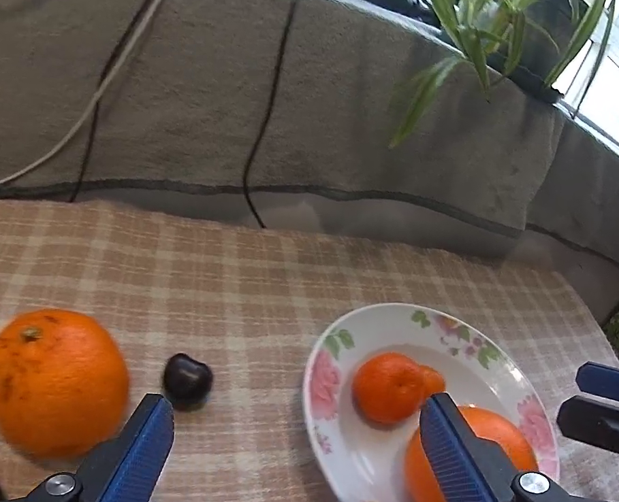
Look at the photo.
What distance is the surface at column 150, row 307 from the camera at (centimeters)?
24.8 centimeters

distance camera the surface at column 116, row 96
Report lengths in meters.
0.274 meters

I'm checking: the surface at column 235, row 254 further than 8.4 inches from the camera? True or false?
True

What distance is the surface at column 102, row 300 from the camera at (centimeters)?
23.8 centimeters

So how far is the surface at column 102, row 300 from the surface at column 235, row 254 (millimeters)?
111 millimeters

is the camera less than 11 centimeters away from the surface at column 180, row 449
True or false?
False

